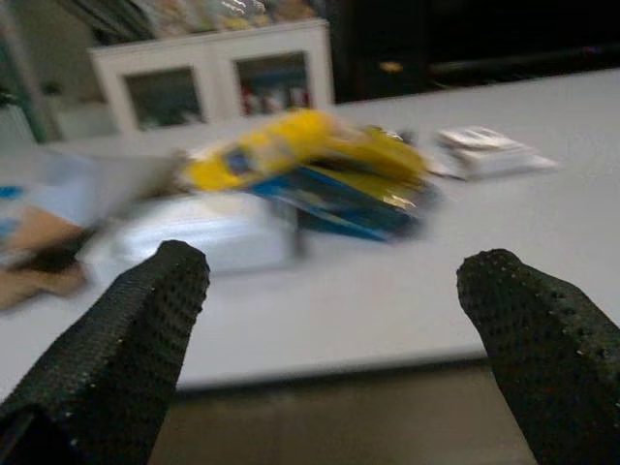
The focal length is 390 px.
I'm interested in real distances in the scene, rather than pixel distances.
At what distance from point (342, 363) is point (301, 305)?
54mm

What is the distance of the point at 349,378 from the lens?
19.8 cm

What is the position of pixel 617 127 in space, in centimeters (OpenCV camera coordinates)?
(37.7, -12.7, 47.9)

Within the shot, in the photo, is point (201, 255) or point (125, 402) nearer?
point (125, 402)

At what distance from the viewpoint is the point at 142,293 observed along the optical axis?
0.232 ft

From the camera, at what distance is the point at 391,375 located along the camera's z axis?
0.20 metres

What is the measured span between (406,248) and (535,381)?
217 mm

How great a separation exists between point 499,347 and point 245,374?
14.4 cm

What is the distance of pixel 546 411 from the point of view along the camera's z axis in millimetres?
71

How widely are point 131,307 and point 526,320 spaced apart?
0.240 feet

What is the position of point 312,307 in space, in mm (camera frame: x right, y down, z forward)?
(1, 47, 240)

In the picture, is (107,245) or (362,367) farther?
(107,245)

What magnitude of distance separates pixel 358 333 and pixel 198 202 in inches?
7.29

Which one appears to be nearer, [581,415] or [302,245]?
[581,415]

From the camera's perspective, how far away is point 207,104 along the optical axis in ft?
4.17

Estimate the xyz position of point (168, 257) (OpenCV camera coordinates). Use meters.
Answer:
(-0.030, 0.006, 0.084)

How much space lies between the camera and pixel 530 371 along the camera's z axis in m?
0.07

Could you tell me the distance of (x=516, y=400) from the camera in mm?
80

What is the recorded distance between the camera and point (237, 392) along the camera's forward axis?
19.9 cm

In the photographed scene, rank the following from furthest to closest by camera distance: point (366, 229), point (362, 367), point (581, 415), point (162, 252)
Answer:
1. point (366, 229)
2. point (362, 367)
3. point (162, 252)
4. point (581, 415)

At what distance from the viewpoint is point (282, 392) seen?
20.0 centimetres

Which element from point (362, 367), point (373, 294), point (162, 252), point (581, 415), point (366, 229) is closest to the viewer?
point (581, 415)

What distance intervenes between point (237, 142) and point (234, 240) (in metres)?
0.09
